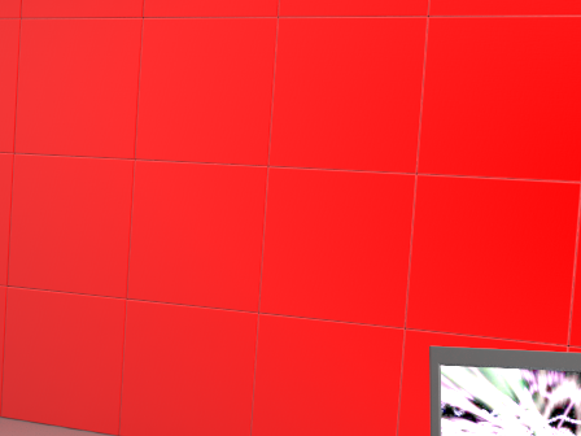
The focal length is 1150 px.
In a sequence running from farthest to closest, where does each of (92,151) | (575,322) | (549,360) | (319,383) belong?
1. (92,151)
2. (319,383)
3. (575,322)
4. (549,360)

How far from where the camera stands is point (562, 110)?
3.64 m

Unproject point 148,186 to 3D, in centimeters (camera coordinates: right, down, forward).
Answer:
(-50, -11, 405)

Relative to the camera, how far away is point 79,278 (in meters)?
4.14

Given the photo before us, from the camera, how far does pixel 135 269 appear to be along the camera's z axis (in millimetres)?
4072

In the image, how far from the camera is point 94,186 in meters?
4.12

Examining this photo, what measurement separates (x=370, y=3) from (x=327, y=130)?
0.43m

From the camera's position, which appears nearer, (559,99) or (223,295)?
(559,99)

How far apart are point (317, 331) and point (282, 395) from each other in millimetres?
252

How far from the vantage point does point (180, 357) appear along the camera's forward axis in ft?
13.2

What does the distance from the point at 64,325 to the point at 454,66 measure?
1651 millimetres

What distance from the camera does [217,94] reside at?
3.97 meters

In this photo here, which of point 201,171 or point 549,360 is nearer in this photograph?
point 549,360

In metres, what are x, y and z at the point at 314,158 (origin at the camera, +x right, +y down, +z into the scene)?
(0.08, -0.20, 3.87)

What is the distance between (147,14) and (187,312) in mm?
1056

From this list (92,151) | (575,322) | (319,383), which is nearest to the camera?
(575,322)

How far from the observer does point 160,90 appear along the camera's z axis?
404 cm

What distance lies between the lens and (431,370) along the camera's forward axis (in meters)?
1.61

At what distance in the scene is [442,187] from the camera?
12.3 ft

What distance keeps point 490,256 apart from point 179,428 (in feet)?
4.03

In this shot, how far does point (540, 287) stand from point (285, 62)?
1098mm

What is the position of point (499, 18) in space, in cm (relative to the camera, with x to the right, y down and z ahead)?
(64, -61, 369)

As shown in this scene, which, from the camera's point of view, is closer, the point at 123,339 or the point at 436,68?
the point at 436,68
